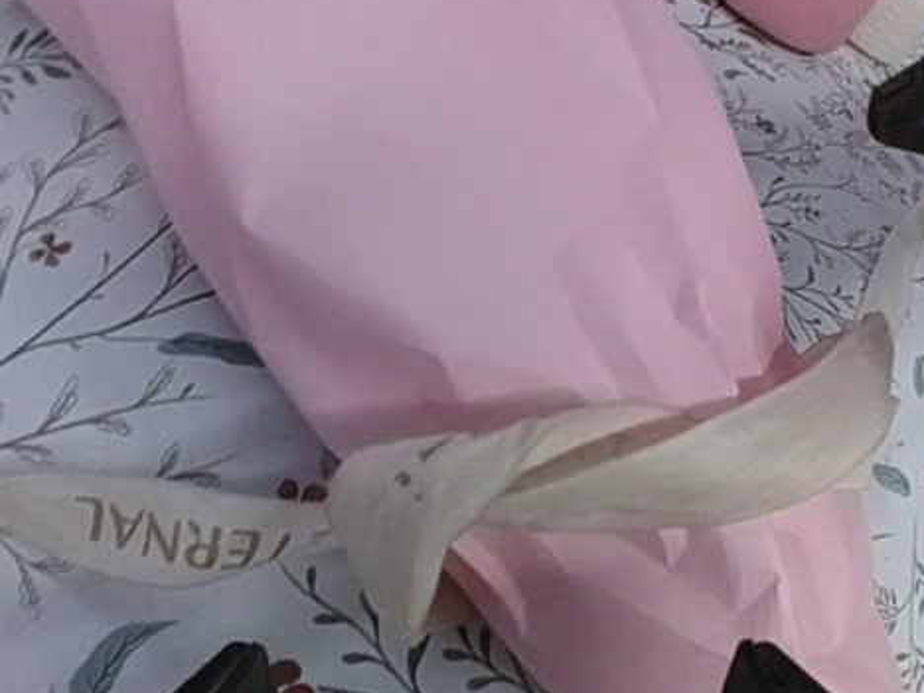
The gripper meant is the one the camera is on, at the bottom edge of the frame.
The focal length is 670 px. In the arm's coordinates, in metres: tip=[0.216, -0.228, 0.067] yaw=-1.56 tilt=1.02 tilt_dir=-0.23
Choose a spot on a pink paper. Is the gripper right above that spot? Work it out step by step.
Pink paper: at (423, 113)
Going straight down, the gripper lands at: (408, 686)
Error right in the image: about -0.019 m, ignoring height (the point only appears right of the landing spot because of the viewpoint)
Error up in the image: about 0.111 m
Image right, in the arm's axes = (cos(yaw), sin(yaw)) = (cos(-1.56), sin(-1.56)) = (0.011, -1.000)
Image up, in the arm's axes = (-sin(yaw), cos(yaw)) = (1.000, 0.011)
Move = error right * image right + error up * image up = -0.019 * (0.011, -1.000) + 0.111 * (1.000, 0.011) = (0.111, 0.020) m
Goal = tip + move = (0.216, -0.228) + (0.111, 0.020) = (0.327, -0.208) m
Distance to move = sqrt(0.111^2 + 0.020^2) = 0.113 m
Lined up (within 0.02 m)? 0.113 >= 0.02, so no
